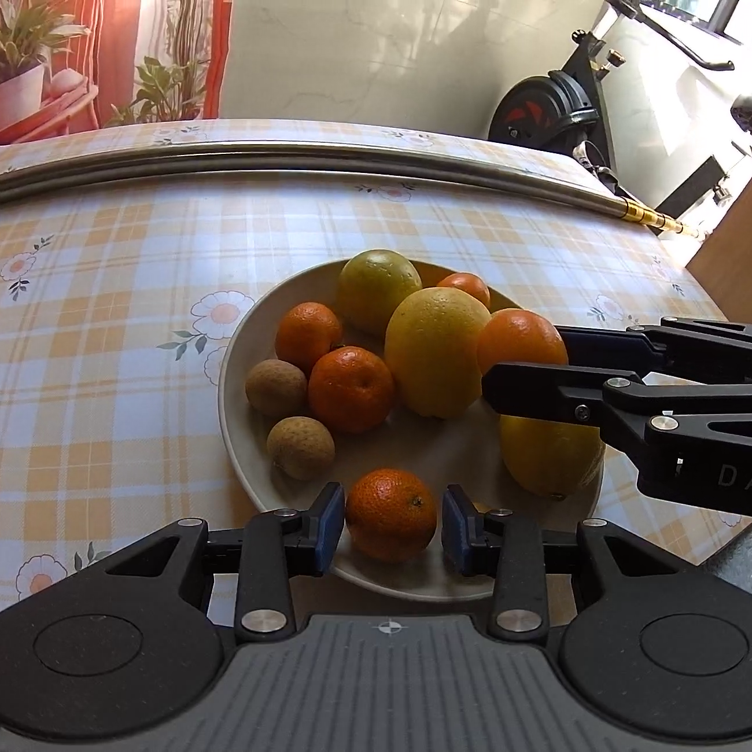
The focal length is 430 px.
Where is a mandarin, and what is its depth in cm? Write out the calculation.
Pixel: (352, 390)
Edges: (310, 408), (390, 372)
Size in the image = √((390 - 310)² + (408 - 372)²) = 88 px
True size ≈ 3.9 cm
Distance = focal length × true size / size in the image = 430 × 3.9 / 88 = 19.1 cm
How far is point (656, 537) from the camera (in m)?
0.217
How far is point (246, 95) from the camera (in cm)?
108.2
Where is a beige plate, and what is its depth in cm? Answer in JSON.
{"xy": [442, 453], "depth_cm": 21.2}
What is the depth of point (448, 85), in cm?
126.3
